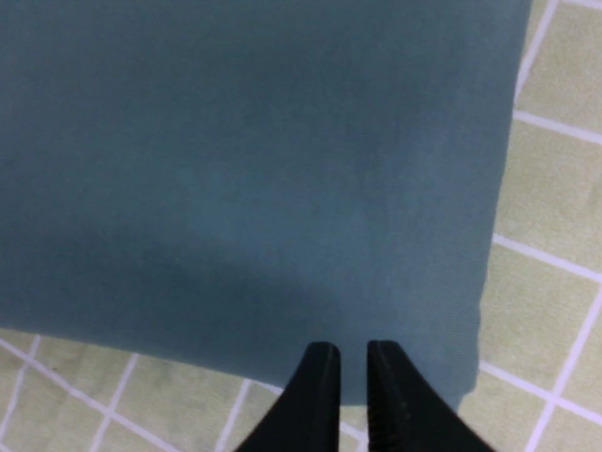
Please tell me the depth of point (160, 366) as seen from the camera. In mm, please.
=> The z-distance from the camera to point (160, 366) is 235 mm.
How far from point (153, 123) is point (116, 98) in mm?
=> As the crow flies, point (116, 98) to point (153, 123) is 21 mm.
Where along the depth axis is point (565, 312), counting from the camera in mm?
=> The z-distance from the camera to point (565, 312) is 174 mm.
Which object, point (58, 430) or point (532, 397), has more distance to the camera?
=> Checking point (58, 430) against point (532, 397), the farther from the camera turns out to be point (58, 430).
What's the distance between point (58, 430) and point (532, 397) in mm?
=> In the real scene, point (58, 430) and point (532, 397) are separated by 198 mm, point to point.
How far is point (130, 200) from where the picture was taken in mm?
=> From the look of it, point (130, 200) is 238 mm from the camera.
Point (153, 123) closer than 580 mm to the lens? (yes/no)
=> yes
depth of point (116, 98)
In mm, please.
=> The distance from the camera to point (116, 98) is 247 mm.
